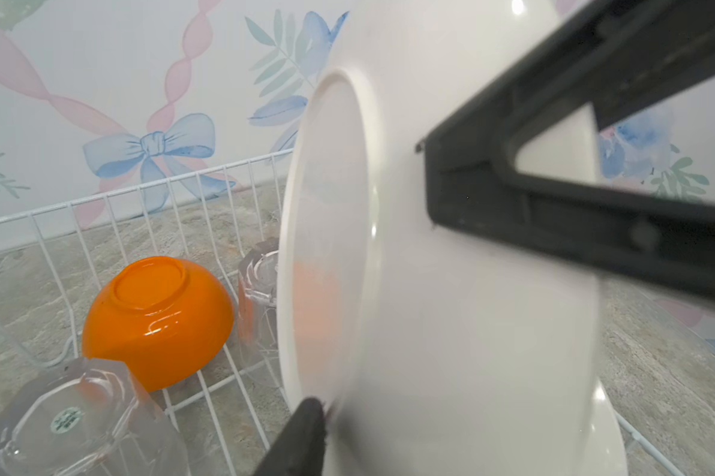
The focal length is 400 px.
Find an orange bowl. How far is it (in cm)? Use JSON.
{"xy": [161, 318], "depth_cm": 31.8}
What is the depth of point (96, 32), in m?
0.43
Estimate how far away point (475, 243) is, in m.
0.07
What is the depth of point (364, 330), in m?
0.09
